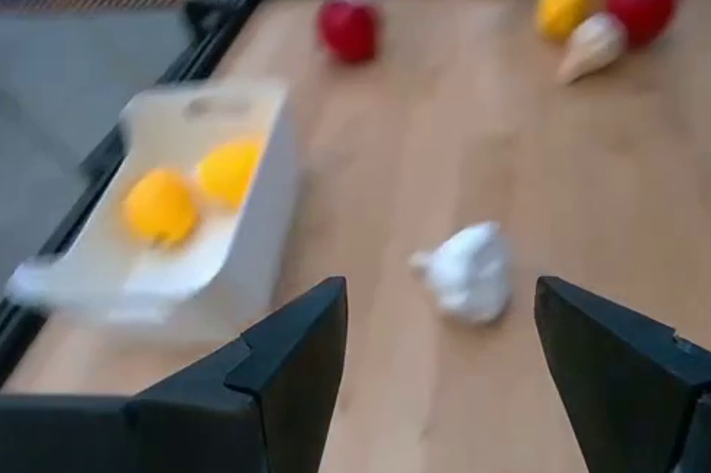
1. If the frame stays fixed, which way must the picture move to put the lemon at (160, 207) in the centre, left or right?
right
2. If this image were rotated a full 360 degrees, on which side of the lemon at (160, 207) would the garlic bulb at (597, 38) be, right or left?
right
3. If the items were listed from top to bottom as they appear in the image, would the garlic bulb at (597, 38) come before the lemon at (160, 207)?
yes
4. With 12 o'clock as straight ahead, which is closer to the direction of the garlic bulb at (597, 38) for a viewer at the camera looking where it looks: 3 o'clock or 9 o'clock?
3 o'clock
